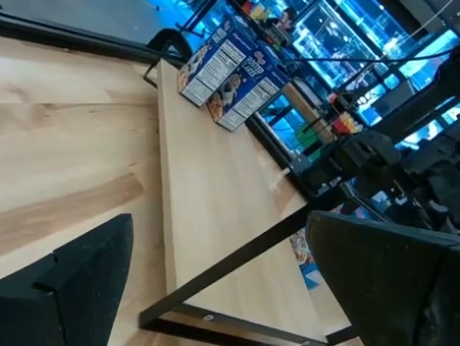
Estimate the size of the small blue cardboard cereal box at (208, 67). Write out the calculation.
True size ≈ 12.9 cm
Endpoints: (184, 95), (247, 25)
Size in the image = √((247 − 184)² + (95 − 25)²) = 94 px
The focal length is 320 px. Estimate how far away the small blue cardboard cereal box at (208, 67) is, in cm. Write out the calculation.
Distance from the camera = focal length × true size ÷ size in the image = 320 × 12.9 ÷ 94 = 43.9 cm
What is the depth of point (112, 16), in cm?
312.8
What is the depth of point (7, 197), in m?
0.246
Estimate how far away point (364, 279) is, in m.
0.076
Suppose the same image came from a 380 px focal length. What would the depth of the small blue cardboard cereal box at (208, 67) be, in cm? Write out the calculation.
Distance from the camera = focal length × true size ÷ size in the image = 380 × 12.9 ÷ 94 = 52.1 cm
